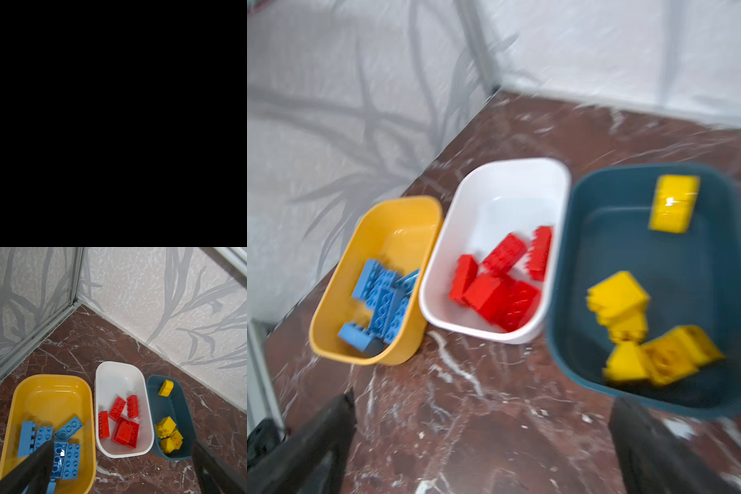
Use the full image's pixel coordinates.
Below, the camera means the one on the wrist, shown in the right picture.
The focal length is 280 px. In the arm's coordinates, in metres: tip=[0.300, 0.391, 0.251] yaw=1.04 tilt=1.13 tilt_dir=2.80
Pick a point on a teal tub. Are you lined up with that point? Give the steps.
Teal tub: pixel (568, 256)
Going straight down, the gripper lands at: (566, 443)
Offset right in the image ~ 0.041 m
Offset up in the image ~ 0.173 m
Image right, in the arm's axes = (cos(yaw), sin(yaw)) = (cos(1.04), sin(1.04)) = (0.506, 0.862)
Image up, in the arm's axes = (-sin(yaw), cos(yaw)) = (-0.862, 0.506)
Move = offset right * image right + offset up * image up = 0.041 * (0.506, 0.862) + 0.173 * (-0.862, 0.506) = (-0.128, 0.123) m
Goal = tip + move = (0.300, 0.391) + (-0.128, 0.123) = (0.172, 0.514) m
Distance to move = sqrt((-0.128)**2 + 0.123**2) = 0.178 m
Lined up (within 0.02 m)? 0.178 >= 0.02, so no
